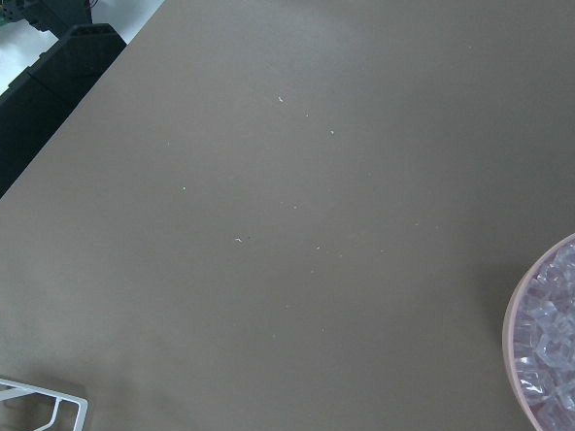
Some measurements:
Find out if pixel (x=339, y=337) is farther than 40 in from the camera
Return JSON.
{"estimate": false}
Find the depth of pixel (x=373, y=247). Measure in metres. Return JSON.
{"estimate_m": 0.46}
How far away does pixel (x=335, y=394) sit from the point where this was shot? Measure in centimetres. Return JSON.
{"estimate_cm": 43}
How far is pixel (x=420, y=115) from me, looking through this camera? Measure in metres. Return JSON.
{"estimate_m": 0.48}
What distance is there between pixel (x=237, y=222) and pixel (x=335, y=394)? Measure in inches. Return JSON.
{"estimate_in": 8}
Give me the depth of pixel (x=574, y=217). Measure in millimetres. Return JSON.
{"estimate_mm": 442}
